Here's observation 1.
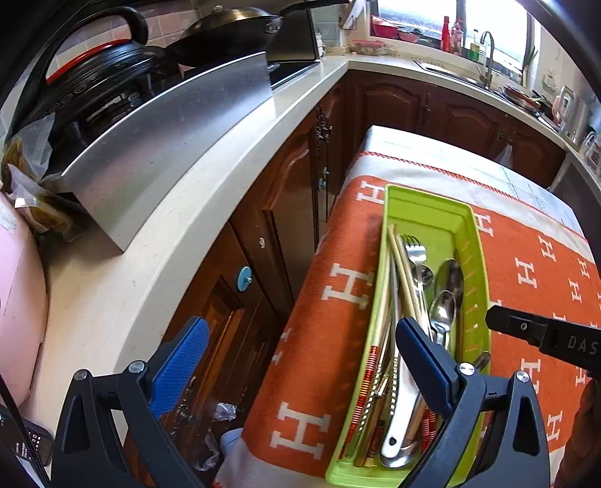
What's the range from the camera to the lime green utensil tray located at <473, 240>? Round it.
20 cm
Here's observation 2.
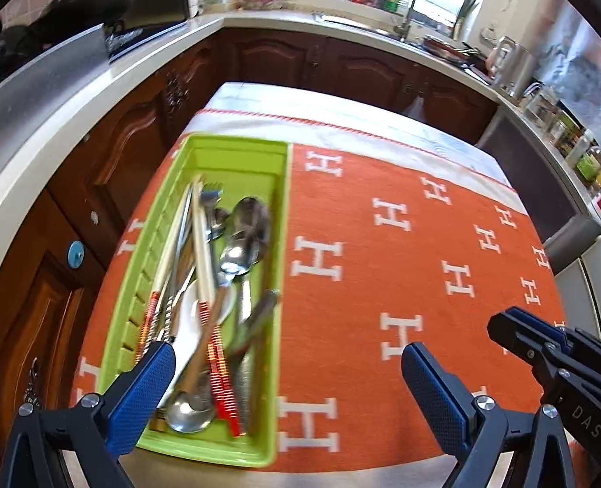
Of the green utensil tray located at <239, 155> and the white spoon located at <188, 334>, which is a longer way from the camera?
the green utensil tray
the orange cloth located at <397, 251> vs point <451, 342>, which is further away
the orange cloth located at <397, 251>
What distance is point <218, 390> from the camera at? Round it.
16 cm
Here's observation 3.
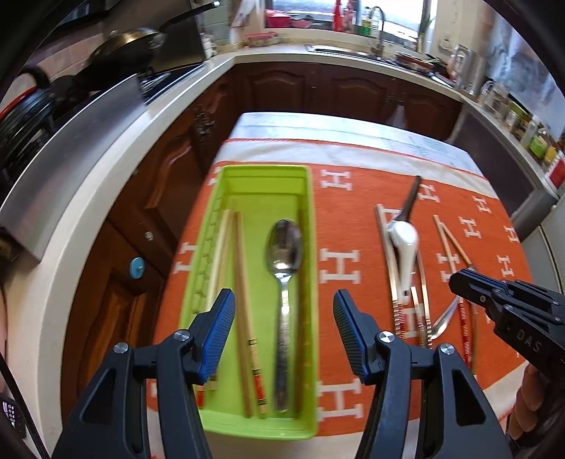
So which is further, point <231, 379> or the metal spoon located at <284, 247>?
the metal spoon located at <284, 247>
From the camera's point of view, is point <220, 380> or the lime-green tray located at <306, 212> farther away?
the lime-green tray located at <306, 212>
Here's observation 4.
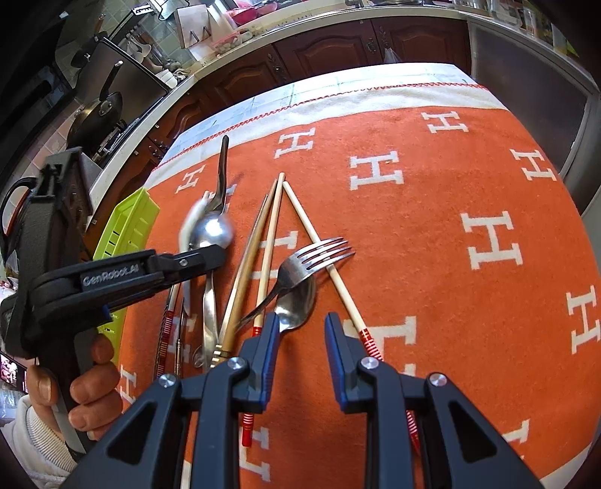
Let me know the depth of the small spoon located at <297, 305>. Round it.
15 cm
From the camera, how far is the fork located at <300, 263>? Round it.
15 cm
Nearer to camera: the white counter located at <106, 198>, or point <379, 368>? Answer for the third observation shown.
point <379, 368>
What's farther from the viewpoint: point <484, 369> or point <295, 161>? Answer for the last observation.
point <295, 161>
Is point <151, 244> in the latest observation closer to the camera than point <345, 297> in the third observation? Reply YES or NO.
NO
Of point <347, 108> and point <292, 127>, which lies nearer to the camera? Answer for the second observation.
point <292, 127>
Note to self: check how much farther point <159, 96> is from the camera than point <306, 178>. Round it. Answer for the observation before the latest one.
10 cm
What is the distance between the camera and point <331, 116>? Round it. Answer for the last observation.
24 cm
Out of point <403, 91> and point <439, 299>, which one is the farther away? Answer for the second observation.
point <403, 91>
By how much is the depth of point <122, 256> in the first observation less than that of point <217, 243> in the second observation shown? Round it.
9 cm
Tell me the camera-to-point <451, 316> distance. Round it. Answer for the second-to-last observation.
20 cm
